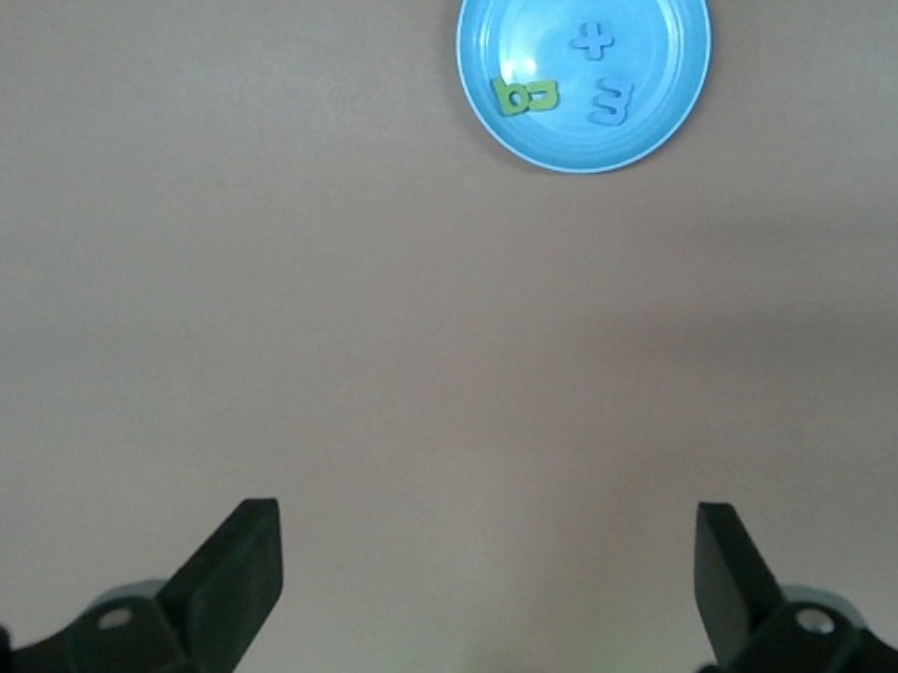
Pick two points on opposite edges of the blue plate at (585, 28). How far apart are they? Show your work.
Actual size ≈ 19.8 cm
Edges: (458, 41), (710, 41)
Apparent size = 710 - 458 = 252 px
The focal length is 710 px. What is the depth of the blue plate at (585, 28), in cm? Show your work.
Depth = focal length × actual size / apparent size = 710 × 19.8 / 252 = 55.8 cm
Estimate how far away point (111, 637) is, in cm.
10.1
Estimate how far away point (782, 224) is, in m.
0.595
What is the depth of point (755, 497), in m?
0.639
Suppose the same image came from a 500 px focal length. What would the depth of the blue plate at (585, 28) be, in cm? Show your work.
Depth = focal length × actual size / apparent size = 500 × 19.8 / 252 = 39.3 cm
